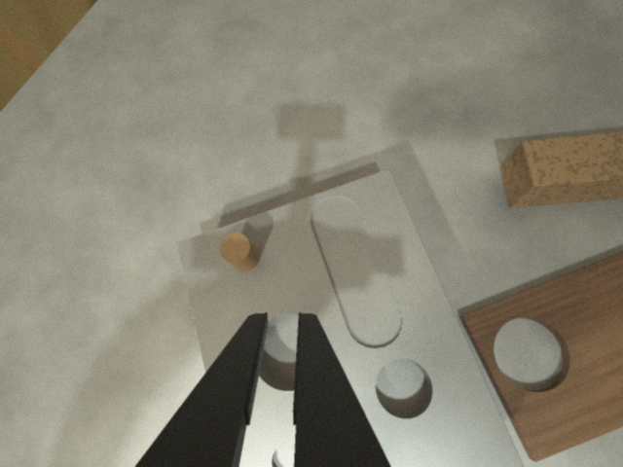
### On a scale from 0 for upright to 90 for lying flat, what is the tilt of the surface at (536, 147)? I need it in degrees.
Roughly 90 degrees

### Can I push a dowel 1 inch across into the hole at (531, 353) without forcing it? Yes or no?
Yes

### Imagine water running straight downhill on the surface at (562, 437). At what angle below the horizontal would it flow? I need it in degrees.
Roughly 0 degrees

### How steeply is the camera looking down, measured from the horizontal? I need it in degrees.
Roughly 72 degrees

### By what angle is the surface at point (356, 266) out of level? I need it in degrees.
Roughly 0 degrees

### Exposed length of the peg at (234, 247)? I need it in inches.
Roughly 1 inch

